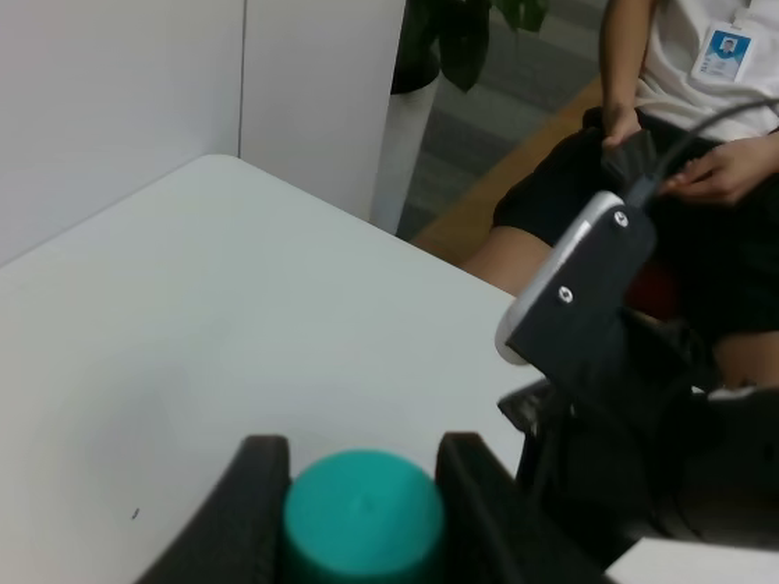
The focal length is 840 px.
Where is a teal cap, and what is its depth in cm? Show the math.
Location: (363, 513)
Opposite edges: (284, 534), (443, 534)
Size in pixels = 443 - 284 = 159 px
Real size: about 1.9 cm
Depth = focal length * real size / size in pixels = 840 * 1.9 / 159 = 10.0 cm
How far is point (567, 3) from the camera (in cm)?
298.2
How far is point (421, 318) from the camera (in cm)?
63.5
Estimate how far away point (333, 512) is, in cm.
10.2
